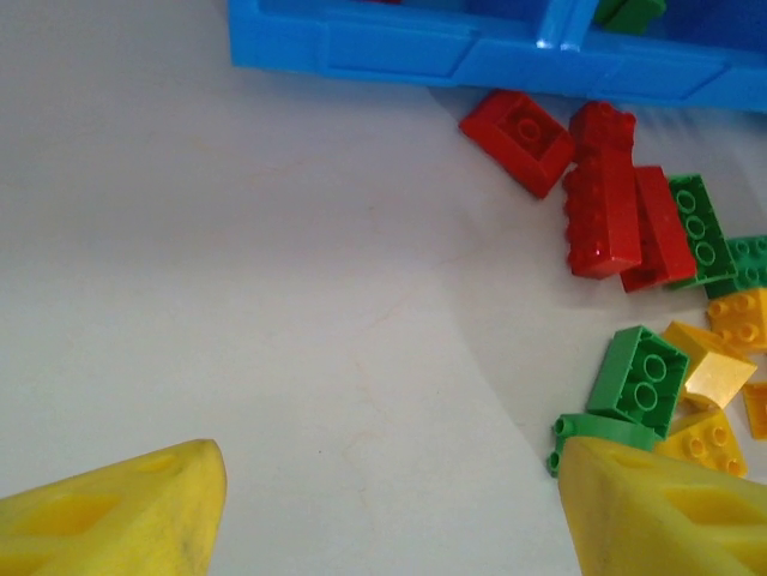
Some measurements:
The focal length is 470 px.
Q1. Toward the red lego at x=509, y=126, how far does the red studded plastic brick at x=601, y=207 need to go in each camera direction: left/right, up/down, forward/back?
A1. Left: 4.4 cm, up: 4.5 cm and forward: 1.1 cm.

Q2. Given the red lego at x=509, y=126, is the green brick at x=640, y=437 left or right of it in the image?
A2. Right.

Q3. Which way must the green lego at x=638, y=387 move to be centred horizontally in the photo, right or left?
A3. Left.

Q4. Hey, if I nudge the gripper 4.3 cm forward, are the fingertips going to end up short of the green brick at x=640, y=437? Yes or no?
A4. Yes.

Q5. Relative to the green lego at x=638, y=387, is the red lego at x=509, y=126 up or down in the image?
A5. Up.

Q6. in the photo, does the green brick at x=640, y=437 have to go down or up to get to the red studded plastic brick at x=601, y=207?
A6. Up.

